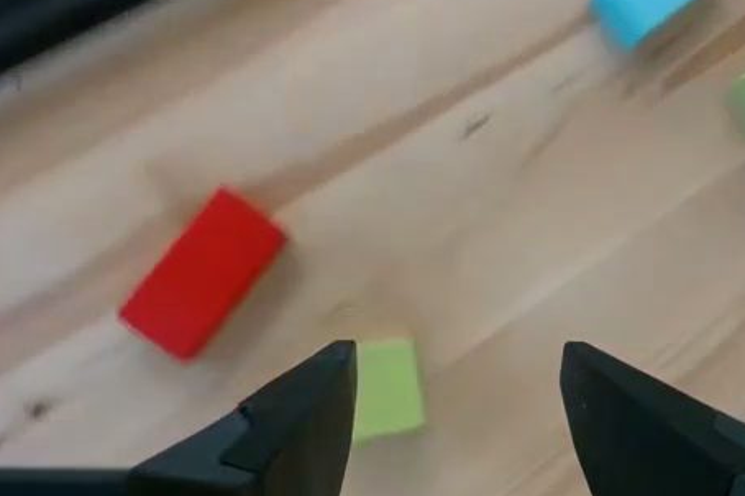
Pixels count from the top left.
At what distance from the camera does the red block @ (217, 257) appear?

It's roughly 7.3 inches from the lens.

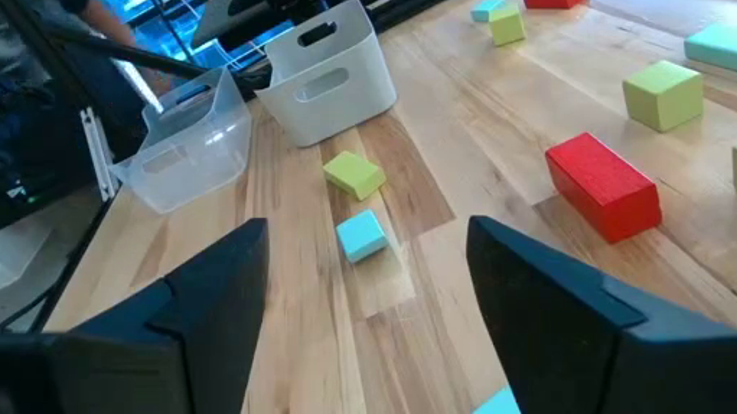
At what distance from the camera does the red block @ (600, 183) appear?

It's roughly 10.0 inches from the lens.

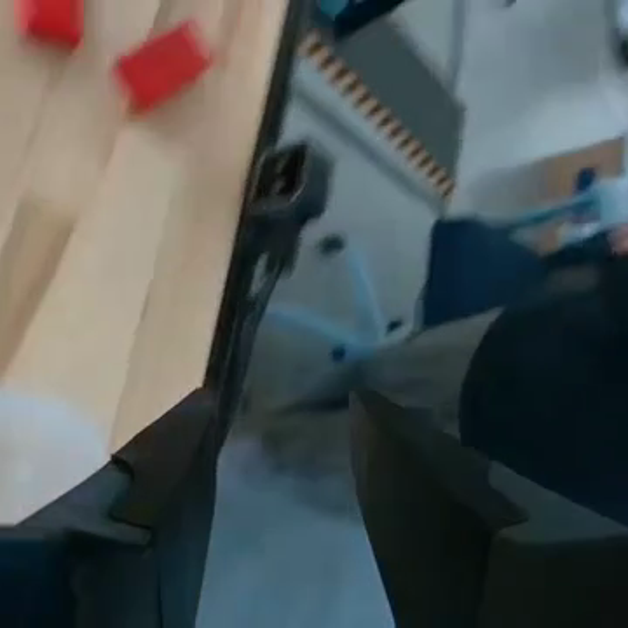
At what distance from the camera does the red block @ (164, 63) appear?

It's roughly 12.8 inches from the lens.

